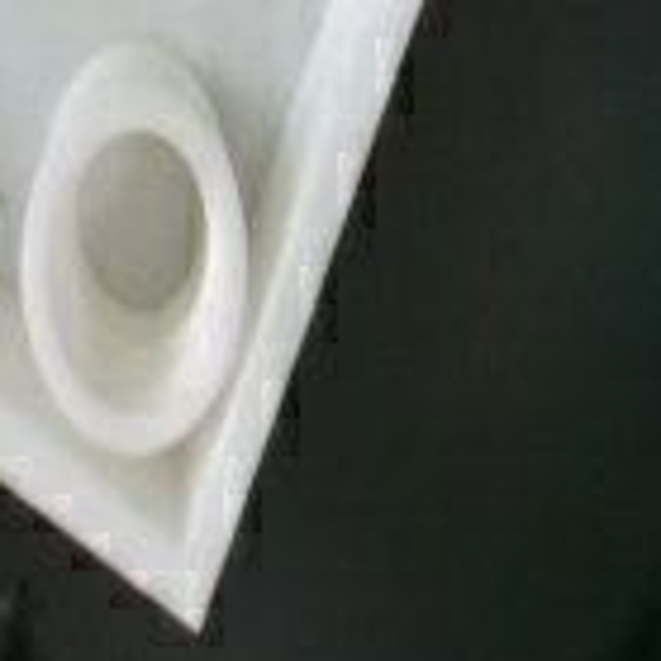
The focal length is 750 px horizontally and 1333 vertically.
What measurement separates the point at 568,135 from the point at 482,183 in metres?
0.02

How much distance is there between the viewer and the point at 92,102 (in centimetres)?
10.8

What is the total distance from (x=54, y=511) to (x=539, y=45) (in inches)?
4.03

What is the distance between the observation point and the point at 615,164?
0.16 m

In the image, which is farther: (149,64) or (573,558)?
(573,558)

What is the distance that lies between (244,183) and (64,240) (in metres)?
0.04

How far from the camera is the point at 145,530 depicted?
11.7 centimetres

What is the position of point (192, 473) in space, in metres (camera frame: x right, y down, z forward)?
(-0.022, 0.013, 0.122)

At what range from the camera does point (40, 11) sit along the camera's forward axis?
125 millimetres

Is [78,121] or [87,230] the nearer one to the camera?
[78,121]

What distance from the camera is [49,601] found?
14.4 centimetres

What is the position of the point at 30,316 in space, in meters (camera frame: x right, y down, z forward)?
(-0.043, -0.001, 0.108)

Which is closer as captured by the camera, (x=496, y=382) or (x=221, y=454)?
(x=221, y=454)

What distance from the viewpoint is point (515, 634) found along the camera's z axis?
173 millimetres

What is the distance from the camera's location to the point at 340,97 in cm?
11.4

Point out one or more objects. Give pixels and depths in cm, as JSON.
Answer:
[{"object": "round corner socket", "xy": [135, 244], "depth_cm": 13.4}]

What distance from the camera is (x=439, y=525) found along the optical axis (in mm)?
163

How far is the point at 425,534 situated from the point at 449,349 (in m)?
0.02
